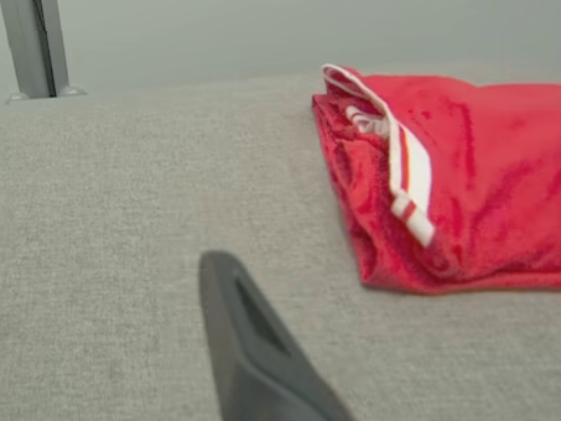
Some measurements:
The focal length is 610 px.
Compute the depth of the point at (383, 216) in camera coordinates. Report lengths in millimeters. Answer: 285 millimeters
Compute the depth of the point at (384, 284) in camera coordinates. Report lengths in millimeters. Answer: 266 millimeters
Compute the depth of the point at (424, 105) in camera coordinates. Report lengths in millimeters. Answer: 353 millimeters
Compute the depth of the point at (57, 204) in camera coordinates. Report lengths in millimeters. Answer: 299 millimeters
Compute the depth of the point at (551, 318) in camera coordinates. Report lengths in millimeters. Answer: 267 millimeters
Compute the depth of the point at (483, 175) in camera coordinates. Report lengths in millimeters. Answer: 294 millimeters
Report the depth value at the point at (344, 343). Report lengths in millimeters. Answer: 245 millimeters
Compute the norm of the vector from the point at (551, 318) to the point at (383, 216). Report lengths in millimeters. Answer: 71 millimeters
